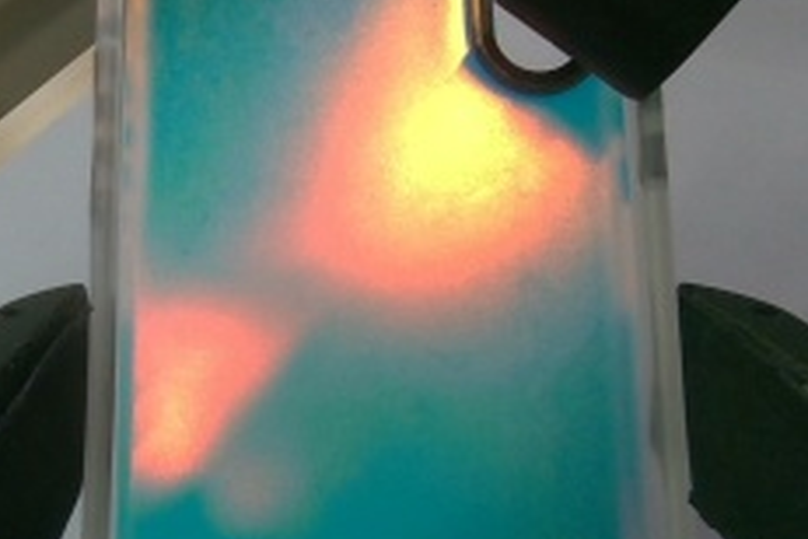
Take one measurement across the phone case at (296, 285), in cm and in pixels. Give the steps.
True span ≈ 6.5 cm
Edge pixels: (96, 285), (648, 285)
Span in pixels = 648 − 96 = 552 px
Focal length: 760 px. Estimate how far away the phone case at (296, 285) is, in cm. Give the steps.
Distance from the camera = focal length × true span / span in pixels = 760 × 6.5 / 552 = 8.9 cm
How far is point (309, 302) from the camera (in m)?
0.09
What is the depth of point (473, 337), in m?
0.09
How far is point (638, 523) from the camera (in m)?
0.09
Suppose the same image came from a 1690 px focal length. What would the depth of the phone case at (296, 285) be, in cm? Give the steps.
Distance from the camera = focal length × true span / span in pixels = 1690 × 6.5 / 552 = 19.9 cm
